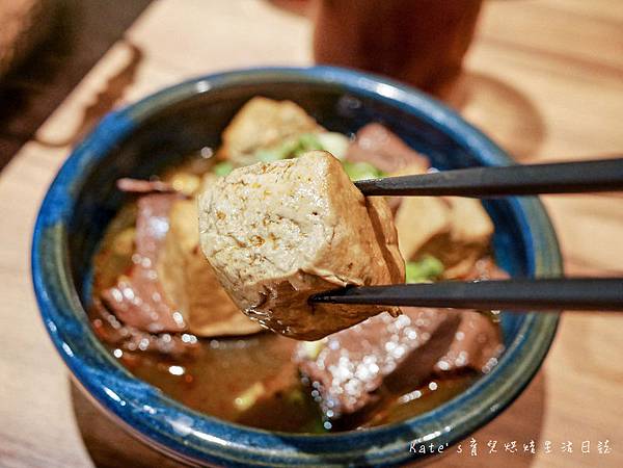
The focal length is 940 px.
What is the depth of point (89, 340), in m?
0.19
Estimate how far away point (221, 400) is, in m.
0.21
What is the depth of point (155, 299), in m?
0.22
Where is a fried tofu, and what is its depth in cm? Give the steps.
Location: (297, 242)
Endpoints: (199, 201), (401, 282)
Span in pixels = sqrt((401 - 199)^2 + (282 - 201)^2) = 218 px
Actual span ≈ 3.8 cm
Depth = focal length * actual span / span in pixels = 940 * 3.8 / 218 = 16.4 cm
